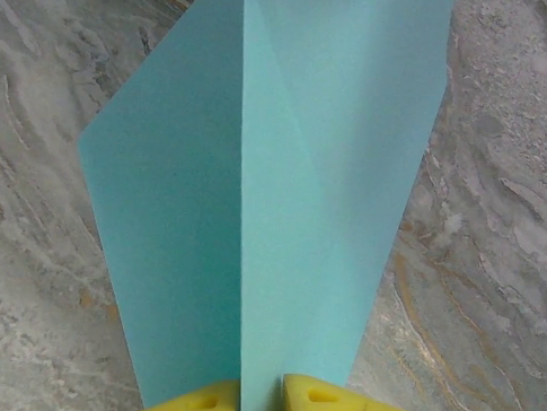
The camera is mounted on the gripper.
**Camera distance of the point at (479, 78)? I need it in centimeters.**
18.9 cm.

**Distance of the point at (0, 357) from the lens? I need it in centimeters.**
9.6 cm.

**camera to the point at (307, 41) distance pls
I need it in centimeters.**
13.1 cm.

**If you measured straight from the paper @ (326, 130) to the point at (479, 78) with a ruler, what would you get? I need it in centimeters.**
9.7 cm.

